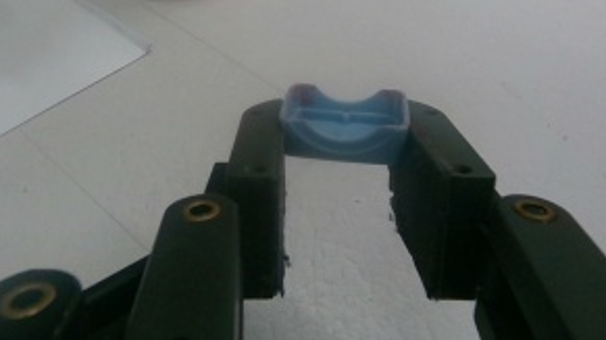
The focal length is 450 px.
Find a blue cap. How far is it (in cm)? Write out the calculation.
Location: (342, 122)
Endpoints: (279, 119), (408, 129)
Size in pixels = √((408 - 279)² + (129 - 119)²) = 129 px
Real size ≈ 2.7 cm
Distance = focal length × real size / size in pixels = 450 × 2.7 / 129 = 9.4 cm
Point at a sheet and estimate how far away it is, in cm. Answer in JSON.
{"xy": [34, 51], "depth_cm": 21.0}
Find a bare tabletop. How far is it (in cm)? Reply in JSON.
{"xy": [536, 40], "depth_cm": 26.8}
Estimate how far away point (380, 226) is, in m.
0.168
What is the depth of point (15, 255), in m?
0.144
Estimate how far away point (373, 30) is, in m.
0.255
